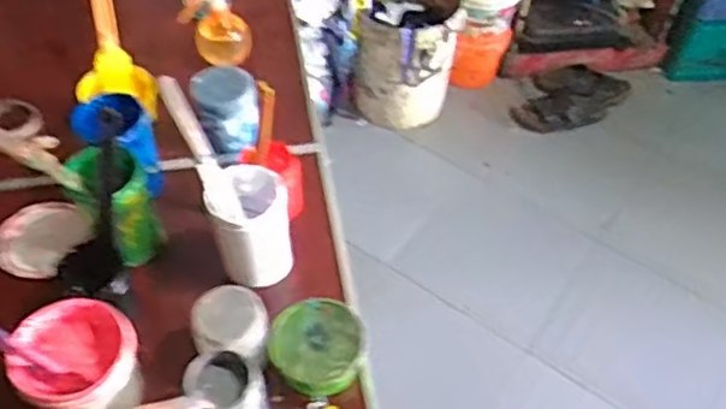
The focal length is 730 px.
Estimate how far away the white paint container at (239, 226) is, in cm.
97.4
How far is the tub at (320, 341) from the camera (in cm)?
91.9
